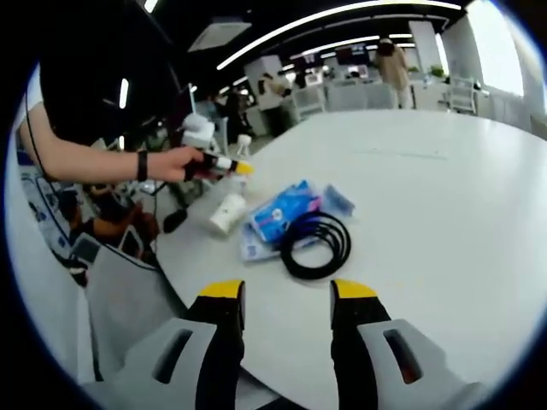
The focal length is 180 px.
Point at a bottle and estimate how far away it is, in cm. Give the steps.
Pixel: (229, 209)
Opposite edges: (219, 205), (240, 220)
Apparent size = √((240 − 219)² + (220 − 205)²) = 26 px
Actual size ≈ 5.3 cm
Depth = focal length × actual size / apparent size = 180 × 5.3 / 26 = 36.7 cm
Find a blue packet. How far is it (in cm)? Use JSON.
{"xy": [282, 211], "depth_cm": 34.2}
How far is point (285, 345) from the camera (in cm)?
16.8
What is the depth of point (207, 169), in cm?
38.5
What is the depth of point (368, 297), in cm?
7.8
